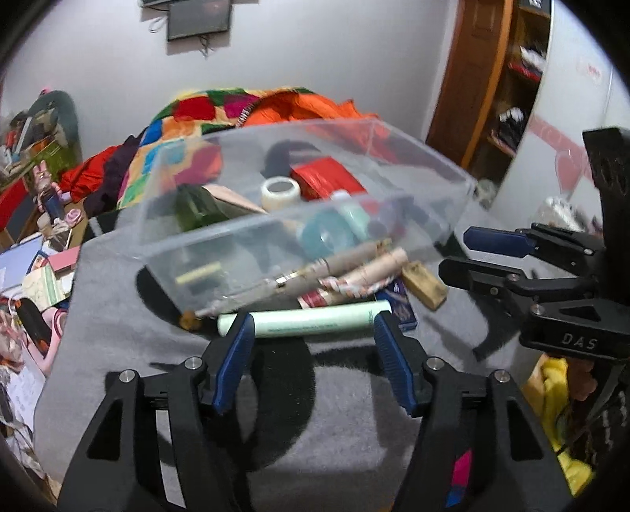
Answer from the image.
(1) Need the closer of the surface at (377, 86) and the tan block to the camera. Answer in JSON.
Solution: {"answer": "tan block"}
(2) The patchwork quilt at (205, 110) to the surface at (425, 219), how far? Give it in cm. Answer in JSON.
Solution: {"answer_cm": 80.0}
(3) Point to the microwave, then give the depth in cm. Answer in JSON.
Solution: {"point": null, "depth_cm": null}
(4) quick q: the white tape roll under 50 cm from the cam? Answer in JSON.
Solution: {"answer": true}
